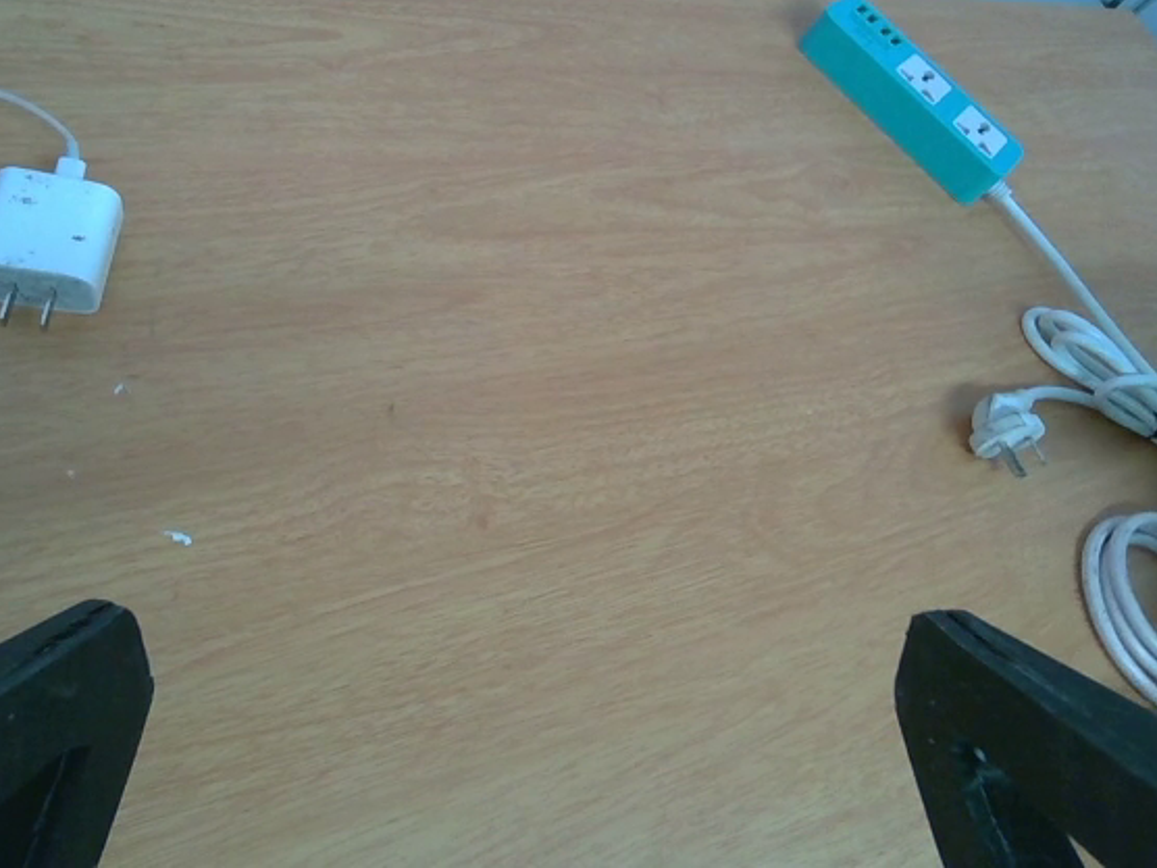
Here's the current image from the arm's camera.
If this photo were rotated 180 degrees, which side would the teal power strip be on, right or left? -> left
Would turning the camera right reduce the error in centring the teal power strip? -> yes
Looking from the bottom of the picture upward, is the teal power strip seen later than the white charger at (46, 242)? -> yes
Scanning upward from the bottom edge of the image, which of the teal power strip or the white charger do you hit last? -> the teal power strip
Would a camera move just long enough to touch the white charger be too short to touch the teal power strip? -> yes
